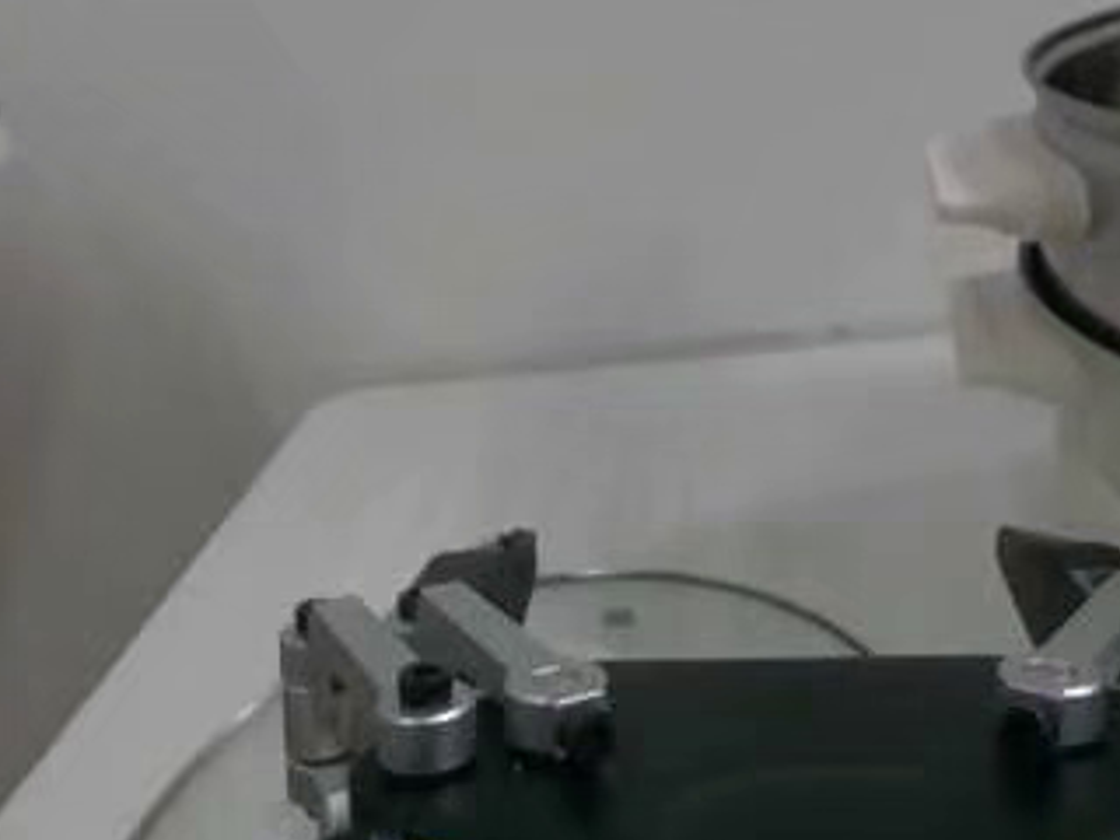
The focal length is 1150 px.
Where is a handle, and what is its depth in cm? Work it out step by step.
Position in the image: (1006, 187)
Edges: (932, 178), (1079, 178)
Size in the image = 1079 - 932 = 147 px
Physical size ≈ 4.7 cm
Distance = focal length · physical size / size in the image = 1150 · 4.7 / 147 = 36.8 cm
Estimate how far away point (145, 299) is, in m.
0.738
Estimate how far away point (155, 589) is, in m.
0.819
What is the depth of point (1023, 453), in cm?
57.8
